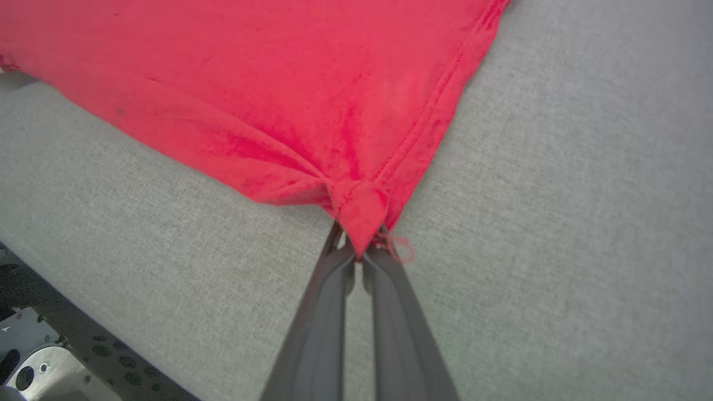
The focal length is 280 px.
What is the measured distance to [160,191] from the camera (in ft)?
0.501

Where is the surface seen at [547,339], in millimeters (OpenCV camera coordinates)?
(94, 70, 127)

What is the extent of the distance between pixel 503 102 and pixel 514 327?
12.6 cm

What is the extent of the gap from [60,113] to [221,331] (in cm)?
17.9

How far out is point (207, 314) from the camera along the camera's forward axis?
0.137m

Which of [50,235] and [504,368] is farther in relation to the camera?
[50,235]

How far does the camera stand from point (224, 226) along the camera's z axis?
0.479 feet

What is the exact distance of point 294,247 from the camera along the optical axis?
0.141 meters

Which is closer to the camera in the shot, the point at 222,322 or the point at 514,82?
the point at 222,322

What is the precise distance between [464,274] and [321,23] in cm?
17.5

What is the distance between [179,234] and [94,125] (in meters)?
0.096

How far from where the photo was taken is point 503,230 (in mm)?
141

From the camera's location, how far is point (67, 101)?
171 millimetres

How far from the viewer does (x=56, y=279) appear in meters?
0.146

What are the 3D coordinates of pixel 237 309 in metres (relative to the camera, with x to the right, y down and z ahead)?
(-0.059, 0.058, 0.137)

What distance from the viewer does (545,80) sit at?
0.556 ft

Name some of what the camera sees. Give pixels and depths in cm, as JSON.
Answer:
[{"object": "garment", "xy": [278, 94], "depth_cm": 16.0}]
